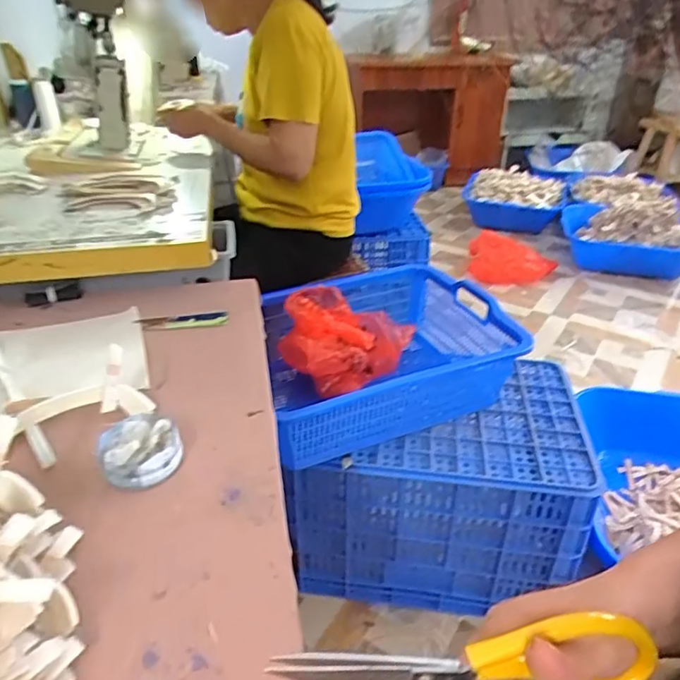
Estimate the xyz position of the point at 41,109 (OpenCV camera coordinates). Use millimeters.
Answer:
(-692, -535, 1284)

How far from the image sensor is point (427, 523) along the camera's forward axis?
1.018 m

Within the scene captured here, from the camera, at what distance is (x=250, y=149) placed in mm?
1050

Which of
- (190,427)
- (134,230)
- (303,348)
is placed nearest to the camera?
(190,427)

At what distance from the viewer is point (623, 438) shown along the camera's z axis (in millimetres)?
1406

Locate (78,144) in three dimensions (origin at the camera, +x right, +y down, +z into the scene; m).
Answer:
(-0.531, -0.398, 1.124)

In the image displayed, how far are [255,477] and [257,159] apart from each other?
0.750 meters

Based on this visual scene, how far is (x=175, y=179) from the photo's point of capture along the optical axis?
97.3 cm

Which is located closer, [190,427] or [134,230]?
[190,427]

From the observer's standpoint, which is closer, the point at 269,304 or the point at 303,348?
the point at 303,348

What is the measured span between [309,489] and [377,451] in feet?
0.475

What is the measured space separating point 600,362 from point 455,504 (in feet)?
3.685

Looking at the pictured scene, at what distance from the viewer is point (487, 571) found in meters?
1.057

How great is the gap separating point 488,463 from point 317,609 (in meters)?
0.495

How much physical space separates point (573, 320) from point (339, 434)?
146.6 cm

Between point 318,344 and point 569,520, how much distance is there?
53.6cm

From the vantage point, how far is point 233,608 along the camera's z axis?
0.391 meters

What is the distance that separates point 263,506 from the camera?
47.1cm

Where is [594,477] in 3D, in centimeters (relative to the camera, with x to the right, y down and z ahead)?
(43.5, 23.4, 94.5)

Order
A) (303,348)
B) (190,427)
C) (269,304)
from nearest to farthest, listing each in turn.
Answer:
(190,427) < (303,348) < (269,304)

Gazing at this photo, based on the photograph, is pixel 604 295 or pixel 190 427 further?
pixel 604 295

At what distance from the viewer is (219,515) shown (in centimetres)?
46.1

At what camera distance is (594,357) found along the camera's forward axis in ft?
6.161
